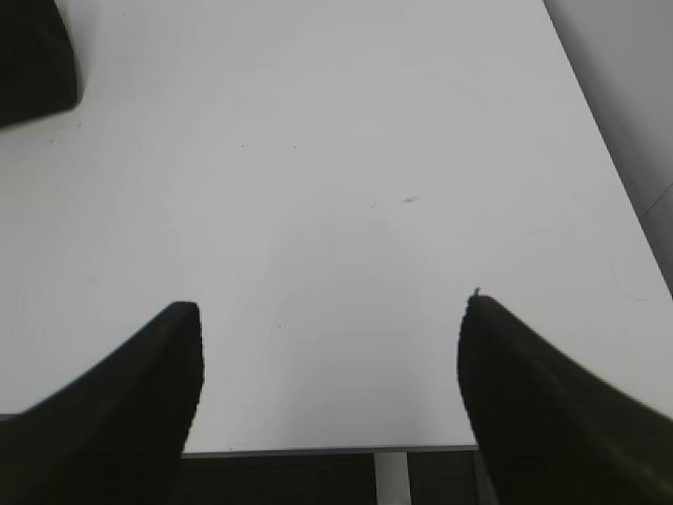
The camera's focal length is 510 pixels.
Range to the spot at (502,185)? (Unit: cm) Roughly 40.0cm.
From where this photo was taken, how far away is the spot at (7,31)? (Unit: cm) It's roughly 35.3cm from the lens.
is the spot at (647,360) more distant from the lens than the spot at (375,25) Nope
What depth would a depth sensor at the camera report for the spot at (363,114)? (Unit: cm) I'd estimate 43.2cm.
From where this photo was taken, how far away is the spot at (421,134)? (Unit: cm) Roughly 42.3cm.
